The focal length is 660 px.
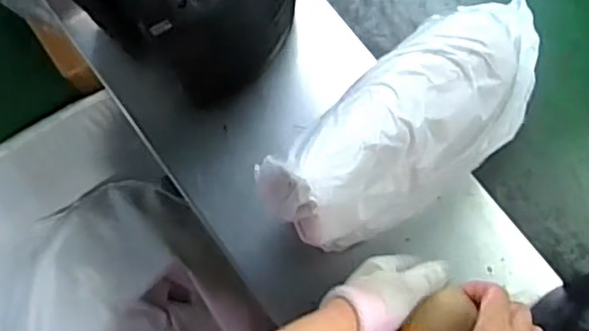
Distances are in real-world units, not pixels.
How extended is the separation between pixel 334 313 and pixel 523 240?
0.25 m

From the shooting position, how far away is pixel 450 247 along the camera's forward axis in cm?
63.4

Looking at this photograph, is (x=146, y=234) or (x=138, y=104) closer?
(x=138, y=104)

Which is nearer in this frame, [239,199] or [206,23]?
[206,23]

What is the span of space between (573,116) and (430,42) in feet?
0.83

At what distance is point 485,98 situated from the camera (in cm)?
50.5

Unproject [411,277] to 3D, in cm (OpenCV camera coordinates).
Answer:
(8.8, 8.4, 49.2)

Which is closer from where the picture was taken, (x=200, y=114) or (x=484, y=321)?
(x=484, y=321)

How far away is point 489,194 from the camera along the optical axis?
0.65 m

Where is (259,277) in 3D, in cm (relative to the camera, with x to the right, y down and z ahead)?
(-3.3, 10.6, 63.5)

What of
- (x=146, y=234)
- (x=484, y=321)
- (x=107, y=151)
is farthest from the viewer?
(x=107, y=151)

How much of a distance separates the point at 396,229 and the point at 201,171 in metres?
0.20

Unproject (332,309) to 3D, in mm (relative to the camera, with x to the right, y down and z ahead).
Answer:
(27, 101, 467)

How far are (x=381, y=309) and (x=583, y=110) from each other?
1.159ft

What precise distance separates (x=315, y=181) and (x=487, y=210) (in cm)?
25.7

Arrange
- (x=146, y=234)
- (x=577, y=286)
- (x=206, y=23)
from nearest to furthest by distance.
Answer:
(x=206, y=23)
(x=577, y=286)
(x=146, y=234)

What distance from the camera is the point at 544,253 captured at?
62.8 centimetres

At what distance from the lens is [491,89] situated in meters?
0.51

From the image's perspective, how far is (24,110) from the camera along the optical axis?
4.562ft

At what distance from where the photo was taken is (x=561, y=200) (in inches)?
25.58

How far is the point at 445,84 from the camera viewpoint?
490 millimetres

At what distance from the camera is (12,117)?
4.583 feet

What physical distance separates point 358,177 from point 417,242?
186 mm
